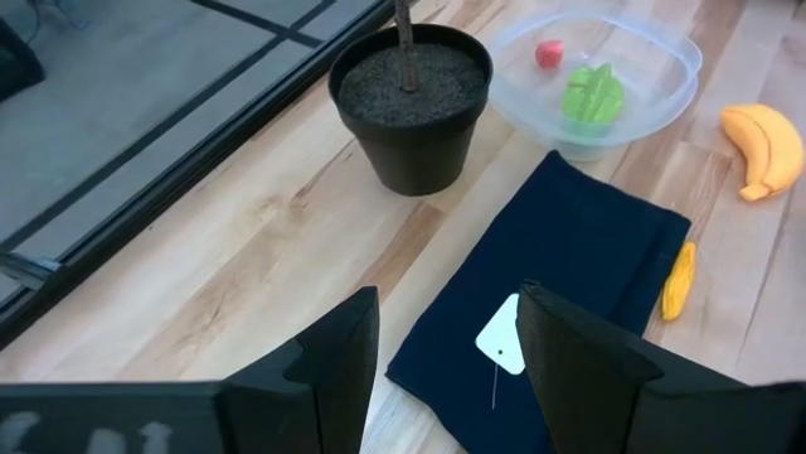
Would the gripper have to move left or right to meet the dark blue cloth at (577, 237)? Return JSON.
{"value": "right"}

Would the gripper have to move left or right to meet the white label at (496, 341)? Return JSON.
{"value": "right"}

Going 0.3 meters along the direction the fingers point: short of the dark blue cloth at (577, 237) still? Return JSON.
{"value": false}

How far ahead along the tool axis is the white label at (496, 341) from the TCP? Give it in m. Return JSON.
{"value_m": 0.134}

Up or down relative to the camera picture to get the arm pointing at the white label at (496, 341)? Return JSON.
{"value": "down"}

